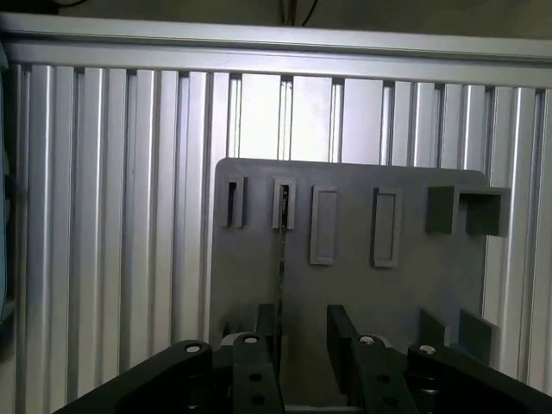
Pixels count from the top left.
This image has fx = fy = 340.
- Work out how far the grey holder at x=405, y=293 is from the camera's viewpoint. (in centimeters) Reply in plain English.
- The camera is separated from the grey holder at x=405, y=293 by 25.8cm.
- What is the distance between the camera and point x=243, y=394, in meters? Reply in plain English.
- Point x=243, y=394 sits 0.077m from the camera.
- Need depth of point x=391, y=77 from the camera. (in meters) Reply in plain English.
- Seen from the camera, point x=391, y=77 lies at a depth of 0.262m.
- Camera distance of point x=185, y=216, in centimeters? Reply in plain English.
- Point x=185, y=216 has a depth from the camera of 26.2cm.
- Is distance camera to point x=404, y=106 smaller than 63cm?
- Yes.
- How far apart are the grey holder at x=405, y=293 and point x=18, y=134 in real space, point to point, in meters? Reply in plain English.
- The distance separating the grey holder at x=405, y=293 and point x=18, y=134 is roughly 0.322m.
